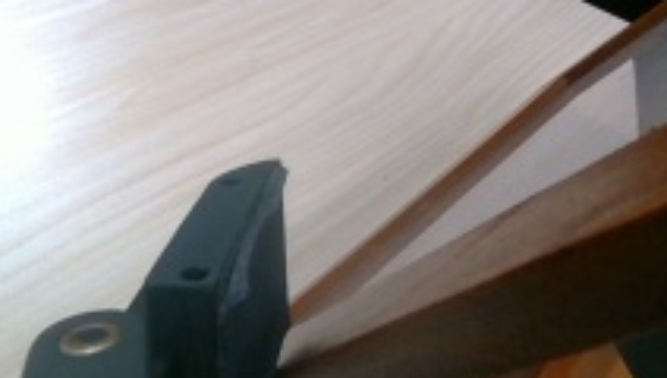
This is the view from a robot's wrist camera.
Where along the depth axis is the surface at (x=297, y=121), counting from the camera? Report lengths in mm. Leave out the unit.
374
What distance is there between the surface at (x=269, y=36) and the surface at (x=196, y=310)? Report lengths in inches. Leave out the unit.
15
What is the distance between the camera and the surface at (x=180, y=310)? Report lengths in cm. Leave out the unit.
7
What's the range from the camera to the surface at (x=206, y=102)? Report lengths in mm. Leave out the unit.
375
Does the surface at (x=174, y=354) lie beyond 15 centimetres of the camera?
no
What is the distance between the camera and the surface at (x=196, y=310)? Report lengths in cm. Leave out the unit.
7
